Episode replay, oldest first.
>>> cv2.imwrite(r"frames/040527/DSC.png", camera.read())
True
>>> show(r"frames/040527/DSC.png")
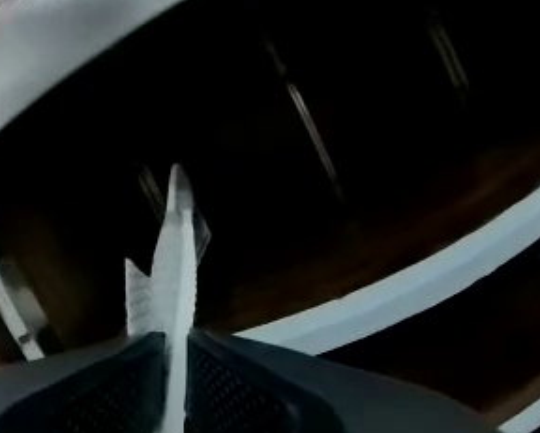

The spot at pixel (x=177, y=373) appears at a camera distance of 0.101 meters.
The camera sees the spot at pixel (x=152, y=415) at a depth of 0.094 meters.
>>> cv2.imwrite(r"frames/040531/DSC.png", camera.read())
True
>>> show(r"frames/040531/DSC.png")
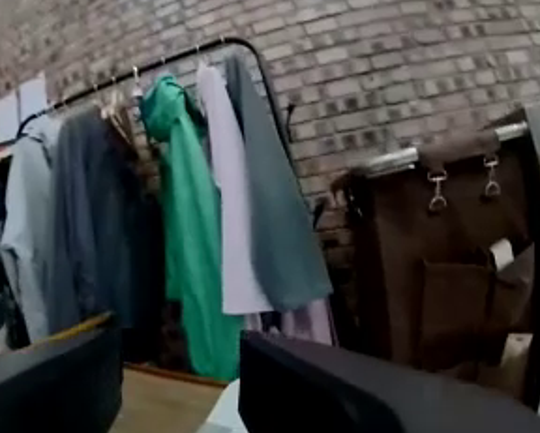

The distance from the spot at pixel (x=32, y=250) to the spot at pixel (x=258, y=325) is 0.540 meters.
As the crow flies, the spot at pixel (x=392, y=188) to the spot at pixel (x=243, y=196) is 0.267 meters.
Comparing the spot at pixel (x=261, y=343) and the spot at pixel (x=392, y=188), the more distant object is the spot at pixel (x=392, y=188).
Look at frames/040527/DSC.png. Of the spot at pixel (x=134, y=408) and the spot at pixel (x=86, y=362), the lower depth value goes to the spot at pixel (x=86, y=362).
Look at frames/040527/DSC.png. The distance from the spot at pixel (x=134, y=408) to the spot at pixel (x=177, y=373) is 0.022 meters.
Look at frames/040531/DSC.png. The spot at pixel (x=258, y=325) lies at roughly 0.541 meters from the camera.
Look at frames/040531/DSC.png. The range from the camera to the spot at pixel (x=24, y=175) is 0.528 meters.
